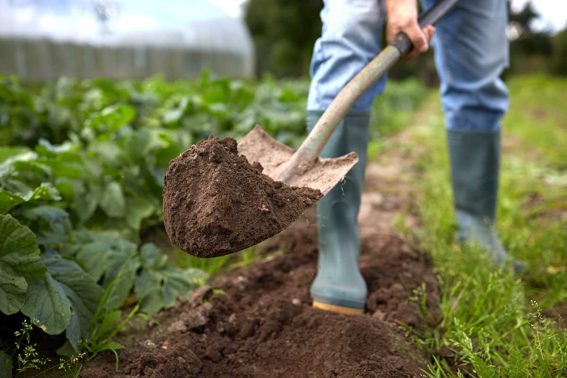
The rubber boot at (x=342, y=222) is at a depth of 1.069 m.
The span of the rubber boot at (x=342, y=222) along its longest direction is 0.344 m.
The distance from the camera to the metal shovel head is 1.091 m.
The 3D distance between the rubber boot at (x=342, y=222) and the metal shovel head at (x=282, y=153) comes to 0.159 m.
